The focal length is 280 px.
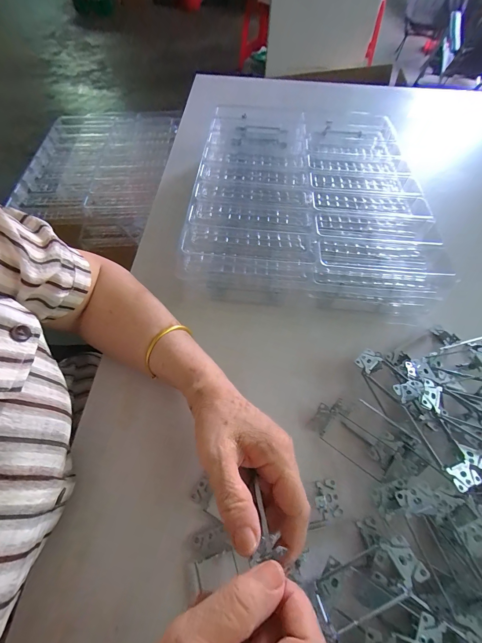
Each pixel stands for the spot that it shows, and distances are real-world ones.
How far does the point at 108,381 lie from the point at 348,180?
0.477 meters

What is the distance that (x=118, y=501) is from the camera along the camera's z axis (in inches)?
11.27

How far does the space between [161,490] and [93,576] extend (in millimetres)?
83

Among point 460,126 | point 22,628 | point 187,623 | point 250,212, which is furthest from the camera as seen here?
point 460,126

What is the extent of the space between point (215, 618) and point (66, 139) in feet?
3.410

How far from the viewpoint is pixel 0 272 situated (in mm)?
221

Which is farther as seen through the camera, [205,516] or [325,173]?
[325,173]

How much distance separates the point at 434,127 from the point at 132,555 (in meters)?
1.244

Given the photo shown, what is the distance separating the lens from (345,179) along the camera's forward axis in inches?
18.34

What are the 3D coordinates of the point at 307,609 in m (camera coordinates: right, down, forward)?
(0.039, 0.167, 0.162)

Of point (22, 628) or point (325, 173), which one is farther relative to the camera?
point (325, 173)

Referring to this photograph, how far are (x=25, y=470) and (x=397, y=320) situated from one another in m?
0.436

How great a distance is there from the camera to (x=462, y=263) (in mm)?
664

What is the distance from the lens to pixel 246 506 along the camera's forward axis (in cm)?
19.7

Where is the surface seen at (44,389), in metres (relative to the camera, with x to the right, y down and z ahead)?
(-0.152, 0.053, 0.217)

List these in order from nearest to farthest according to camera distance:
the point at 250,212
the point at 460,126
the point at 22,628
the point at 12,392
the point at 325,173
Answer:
the point at 12,392 → the point at 22,628 → the point at 250,212 → the point at 325,173 → the point at 460,126

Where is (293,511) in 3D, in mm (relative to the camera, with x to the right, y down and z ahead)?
(38, 139, 205)

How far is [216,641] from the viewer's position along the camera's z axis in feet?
0.486

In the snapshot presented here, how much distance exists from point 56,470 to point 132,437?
4.13 inches

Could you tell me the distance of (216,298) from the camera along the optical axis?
0.398m

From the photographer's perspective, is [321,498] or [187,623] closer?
[187,623]

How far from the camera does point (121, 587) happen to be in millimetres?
247

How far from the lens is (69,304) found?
0.299 meters
